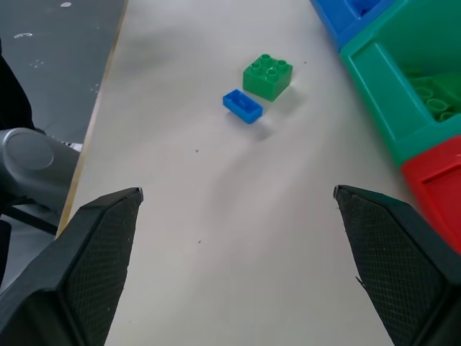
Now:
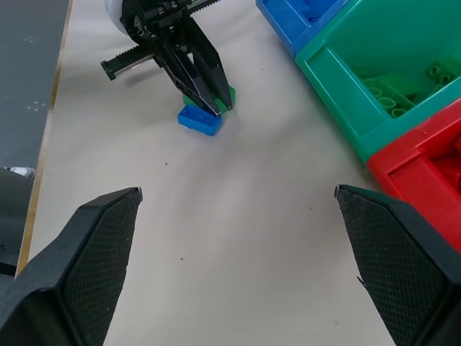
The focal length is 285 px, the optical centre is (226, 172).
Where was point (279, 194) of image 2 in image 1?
[305, 192]
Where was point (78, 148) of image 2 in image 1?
[120, 130]
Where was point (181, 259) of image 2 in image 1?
[200, 243]
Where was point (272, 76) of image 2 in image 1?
[315, 70]
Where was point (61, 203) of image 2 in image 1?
[100, 179]
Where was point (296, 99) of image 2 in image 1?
[337, 95]
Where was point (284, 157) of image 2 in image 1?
[315, 154]
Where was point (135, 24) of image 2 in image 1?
moved
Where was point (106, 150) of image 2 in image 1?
[144, 133]
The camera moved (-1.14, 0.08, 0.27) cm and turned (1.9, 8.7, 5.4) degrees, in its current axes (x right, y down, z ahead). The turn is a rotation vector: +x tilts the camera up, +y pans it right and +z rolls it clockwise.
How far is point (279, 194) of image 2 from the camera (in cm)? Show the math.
In image 1: (305, 192)
Lens distortion: small
With the camera's turn undone = (305, 192) rotated by (-1.9, -8.7, -5.4) degrees = (262, 195)
Parallax in x = 262 − 279 = -17 px
Pixels from centre = 262 − 226 = 36 px
Depth = (focal length × move right − pixels from centre × move ahead) / parallax = (285 × (-1.14) − 36 × 0.27) / (-17) = (-324.9 − 9.72) / (-17) = -334.62 / (-17) = 19.7 cm
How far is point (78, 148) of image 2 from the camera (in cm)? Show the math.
In image 1: (120, 130)
Lens distortion: small
With the camera's turn undone = (120, 130) rotated by (-1.9, -8.7, -5.4) degrees = (65, 150)
Parallax in x = 65 − 78 = -13 px
Pixels from centre = 65 − 226 = -161 px
Depth = (focal length × move right − pixels from centre × move ahead) / parallax = (285 × (-1.14) − (-161) × 0.27) / (-13) = (-324.9 − (-43.47)) / (-13) = -281.43 / (-13) = 21.6 cm
